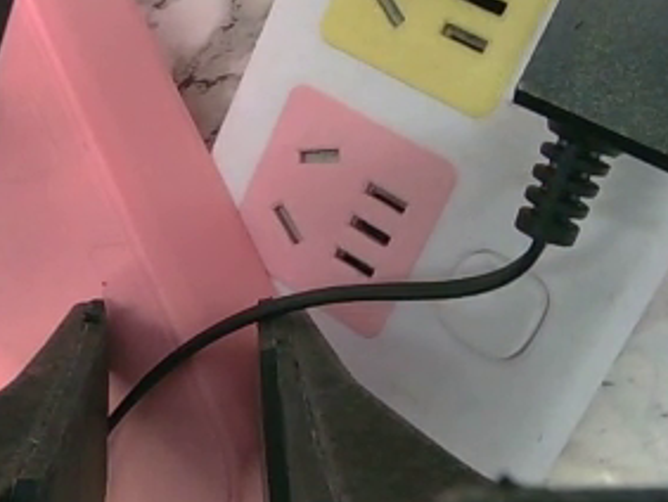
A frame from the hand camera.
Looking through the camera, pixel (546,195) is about 11.6 centimetres away.
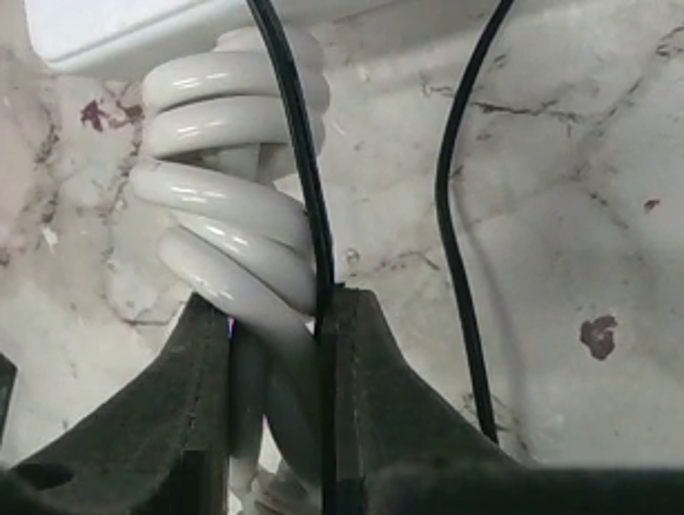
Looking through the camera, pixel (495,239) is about 19.0 centimetres away.
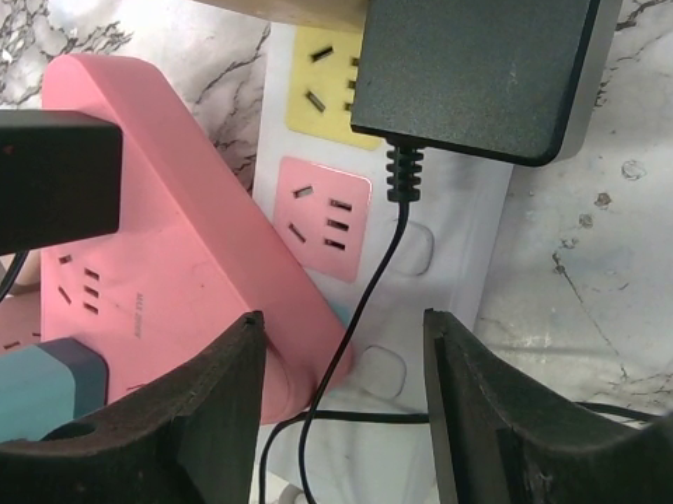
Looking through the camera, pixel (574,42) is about 9.2 centimetres away.
